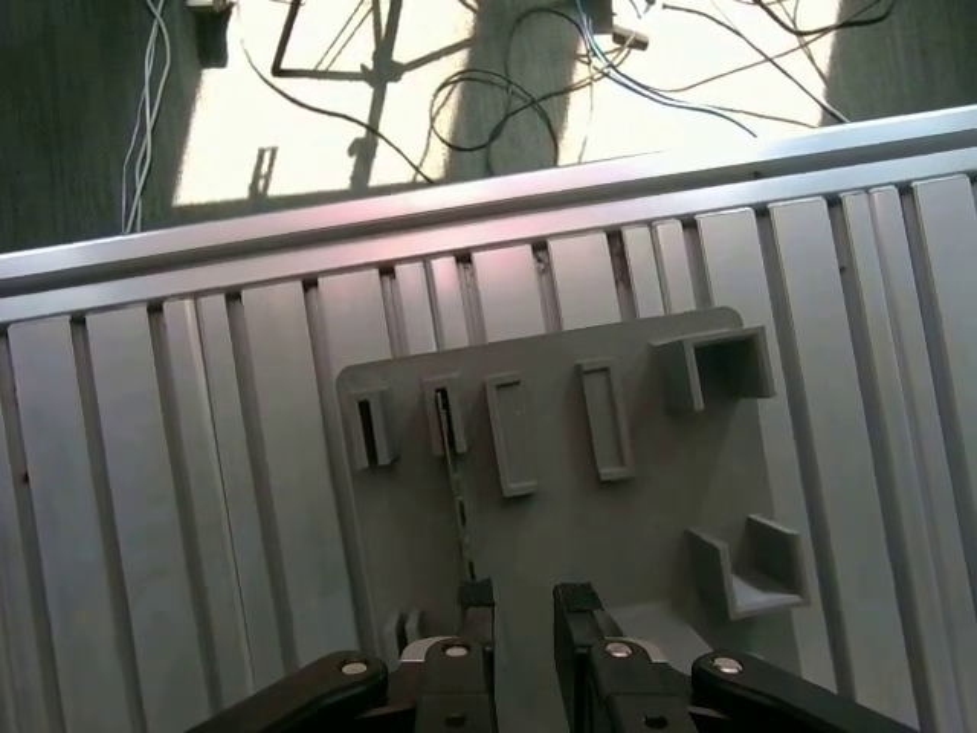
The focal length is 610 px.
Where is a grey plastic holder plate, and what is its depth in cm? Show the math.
Pixel: (588, 469)
Edge pixels: (363, 561), (770, 495)
Apparent span = √((770 − 363)² + (561 − 495)²) = 412 px
Physical span ≈ 20.6 cm
Distance = focal length × physical span ÷ apparent span = 610 × 20.6 ÷ 412 = 30.5 cm
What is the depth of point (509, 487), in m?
0.29
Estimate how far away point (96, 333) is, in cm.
30.4
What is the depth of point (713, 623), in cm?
29.9
